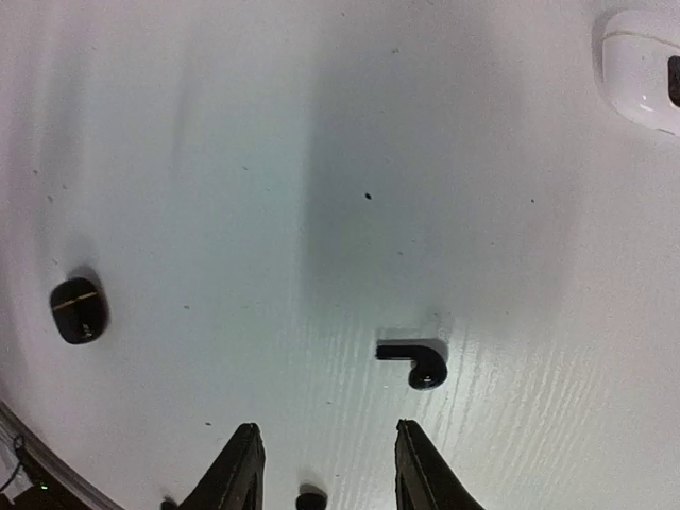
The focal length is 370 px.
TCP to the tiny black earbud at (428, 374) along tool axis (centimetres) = 5
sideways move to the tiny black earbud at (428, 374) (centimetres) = 4 right
